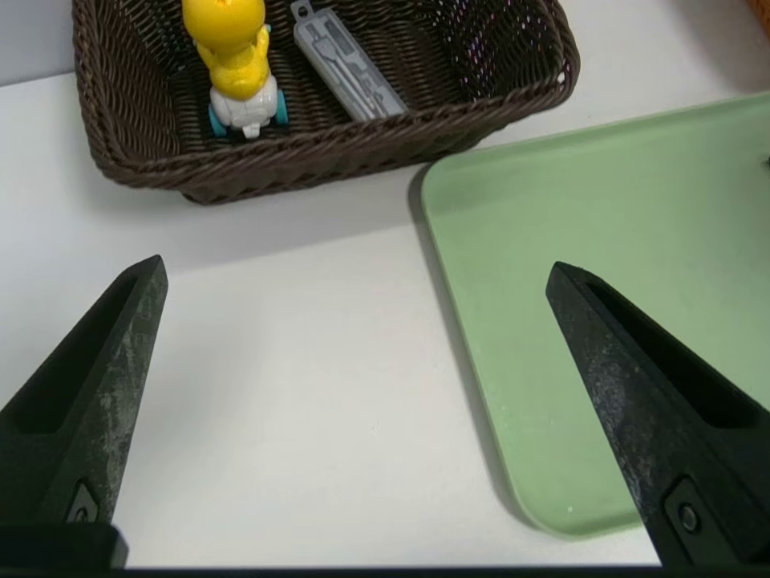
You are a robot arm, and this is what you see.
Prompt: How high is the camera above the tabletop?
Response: 0.35 meters

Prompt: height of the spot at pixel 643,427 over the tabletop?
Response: 0.25 meters

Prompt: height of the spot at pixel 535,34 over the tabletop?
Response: 0.09 meters

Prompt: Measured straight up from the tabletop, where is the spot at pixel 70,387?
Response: 0.27 meters

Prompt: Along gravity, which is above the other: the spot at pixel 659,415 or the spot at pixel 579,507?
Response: the spot at pixel 659,415

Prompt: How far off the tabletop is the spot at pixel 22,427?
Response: 0.27 meters

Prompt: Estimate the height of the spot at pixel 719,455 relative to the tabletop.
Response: 0.27 meters

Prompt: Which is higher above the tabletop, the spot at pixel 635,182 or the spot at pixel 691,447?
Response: the spot at pixel 691,447

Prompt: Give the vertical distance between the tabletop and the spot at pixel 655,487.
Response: 0.25 meters

